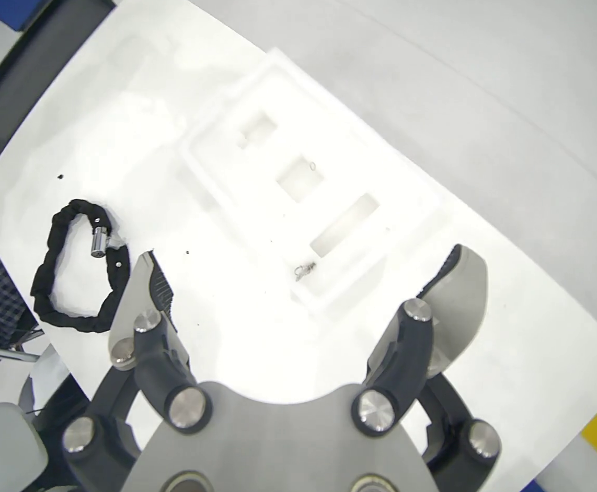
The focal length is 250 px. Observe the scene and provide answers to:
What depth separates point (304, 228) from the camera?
31.5cm

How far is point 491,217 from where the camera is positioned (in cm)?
85.7

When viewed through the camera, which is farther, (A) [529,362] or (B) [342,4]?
(B) [342,4]

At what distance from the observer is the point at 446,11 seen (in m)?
0.925

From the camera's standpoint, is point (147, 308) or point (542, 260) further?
point (542, 260)

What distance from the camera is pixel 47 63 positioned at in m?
0.672

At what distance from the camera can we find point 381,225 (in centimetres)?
30.2

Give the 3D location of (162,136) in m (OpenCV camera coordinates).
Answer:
(-0.223, -0.178, 0.387)

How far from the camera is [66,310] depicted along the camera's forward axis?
39.4 cm

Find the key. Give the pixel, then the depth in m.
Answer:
(304, 270), 0.307 m

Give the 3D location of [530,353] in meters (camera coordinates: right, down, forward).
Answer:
(0.286, 0.134, 0.295)

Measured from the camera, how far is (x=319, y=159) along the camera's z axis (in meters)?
0.320

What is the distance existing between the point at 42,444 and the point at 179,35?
2.416ft

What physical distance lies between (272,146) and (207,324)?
0.267m

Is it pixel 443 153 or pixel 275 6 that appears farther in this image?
pixel 275 6

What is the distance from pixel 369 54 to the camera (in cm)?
95.5

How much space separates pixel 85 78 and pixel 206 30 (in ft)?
0.822

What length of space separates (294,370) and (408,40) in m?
1.243
